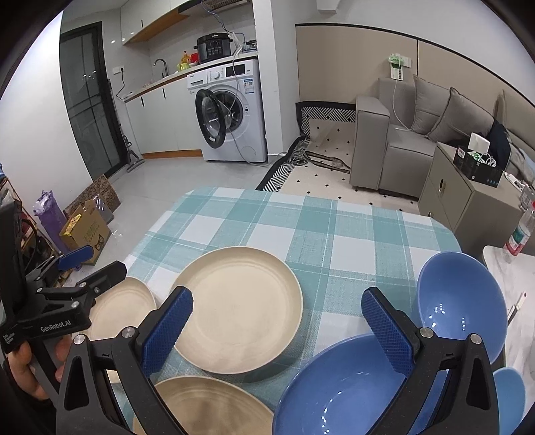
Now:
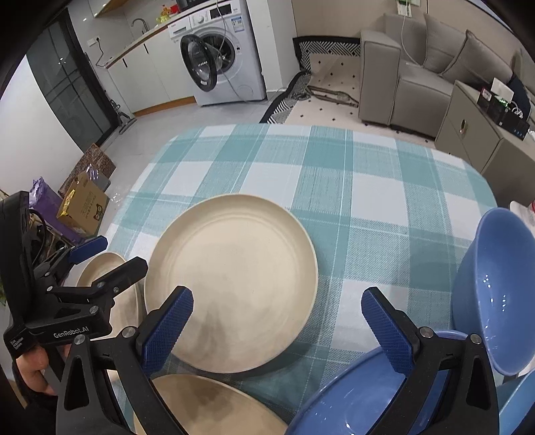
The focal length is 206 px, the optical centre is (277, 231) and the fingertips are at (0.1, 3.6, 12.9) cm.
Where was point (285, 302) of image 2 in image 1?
[278, 326]
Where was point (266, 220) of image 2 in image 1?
[265, 267]
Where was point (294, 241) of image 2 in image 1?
[286, 283]
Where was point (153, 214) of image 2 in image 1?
[171, 254]
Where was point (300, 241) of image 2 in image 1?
[291, 283]
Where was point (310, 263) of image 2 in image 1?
[298, 299]
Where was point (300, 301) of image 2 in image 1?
[287, 326]
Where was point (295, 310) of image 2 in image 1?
[283, 332]
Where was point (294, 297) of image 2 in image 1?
[284, 323]
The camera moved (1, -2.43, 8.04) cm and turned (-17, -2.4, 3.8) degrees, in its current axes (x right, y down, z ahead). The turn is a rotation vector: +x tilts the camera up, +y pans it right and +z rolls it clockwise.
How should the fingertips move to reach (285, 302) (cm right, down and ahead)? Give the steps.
Match in image 1: (278, 326)
Lens distortion: too large to triangulate
Estimated depth ≈ 19.4 cm
Right of the camera ≈ 0.9 cm
Down from the camera ≈ 7.0 cm
From the fingertips = (right, down, depth) - fingertips = (0.9, 7.0, 19.4) - (0.1, 3.6, 12.9) = (0.8, 3.4, 6.5) cm
Would closing now pinch that exact spot? no
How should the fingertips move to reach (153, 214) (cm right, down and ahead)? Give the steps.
Match in image 1: (171, 254)
Lens distortion: too large to triangulate
Estimated depth ≈ 28.8 cm
Right of the camera ≈ -20.0 cm
Down from the camera ≈ -2.8 cm
From the fingertips = (right, down, depth) - fingertips = (-20.0, -2.8, 28.8) - (0.1, 3.6, 12.9) = (-20.1, -6.4, 15.9) cm
Would closing now pinch that exact spot? no
